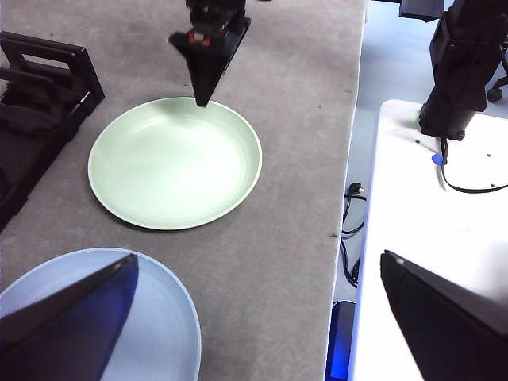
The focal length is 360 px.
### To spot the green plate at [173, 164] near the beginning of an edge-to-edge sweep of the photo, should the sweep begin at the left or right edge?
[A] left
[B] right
A

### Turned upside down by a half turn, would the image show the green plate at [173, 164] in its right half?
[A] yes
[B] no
A

